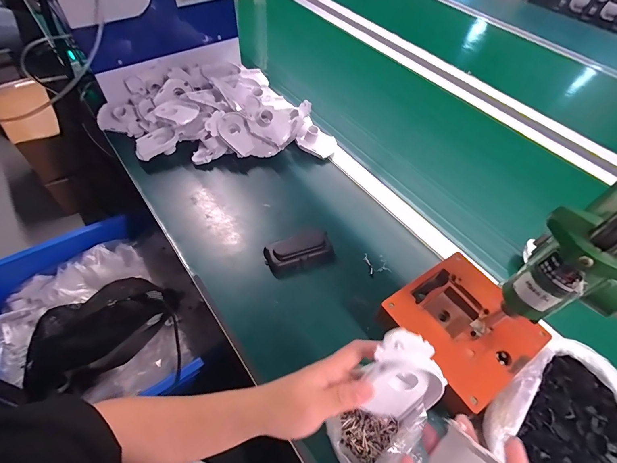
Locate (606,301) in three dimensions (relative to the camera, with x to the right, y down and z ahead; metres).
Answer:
(0.238, 0.055, 0.258)

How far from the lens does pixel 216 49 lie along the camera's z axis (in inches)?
28.46

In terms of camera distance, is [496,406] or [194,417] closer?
[194,417]

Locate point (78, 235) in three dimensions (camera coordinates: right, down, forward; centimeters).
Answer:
(-49.1, 0.9, 68.9)

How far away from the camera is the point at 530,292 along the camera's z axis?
0.28 meters

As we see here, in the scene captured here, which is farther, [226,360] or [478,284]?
[226,360]

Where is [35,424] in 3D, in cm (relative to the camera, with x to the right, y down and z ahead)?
(-22.4, 15.8, 26.5)

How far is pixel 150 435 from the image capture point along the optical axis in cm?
30.5

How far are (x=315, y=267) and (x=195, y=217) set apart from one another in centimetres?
22.9

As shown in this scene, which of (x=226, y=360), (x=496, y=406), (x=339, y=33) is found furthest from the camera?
(x=339, y=33)

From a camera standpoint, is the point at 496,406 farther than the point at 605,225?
Yes

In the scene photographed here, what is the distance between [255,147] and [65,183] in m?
1.05

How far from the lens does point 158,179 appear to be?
24.08 inches

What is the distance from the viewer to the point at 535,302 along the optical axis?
28.4 centimetres

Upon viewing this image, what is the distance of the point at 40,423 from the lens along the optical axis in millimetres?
269

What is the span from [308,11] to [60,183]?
121.4 cm

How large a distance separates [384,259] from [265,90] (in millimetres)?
462

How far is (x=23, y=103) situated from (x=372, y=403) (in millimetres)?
1097

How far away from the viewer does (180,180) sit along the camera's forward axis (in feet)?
2.02

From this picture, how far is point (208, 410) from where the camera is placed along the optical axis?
0.31m

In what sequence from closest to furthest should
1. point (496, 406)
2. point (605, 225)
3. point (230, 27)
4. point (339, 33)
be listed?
1. point (605, 225)
2. point (496, 406)
3. point (230, 27)
4. point (339, 33)

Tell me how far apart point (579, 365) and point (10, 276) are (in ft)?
3.22

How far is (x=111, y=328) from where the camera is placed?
1.870 ft
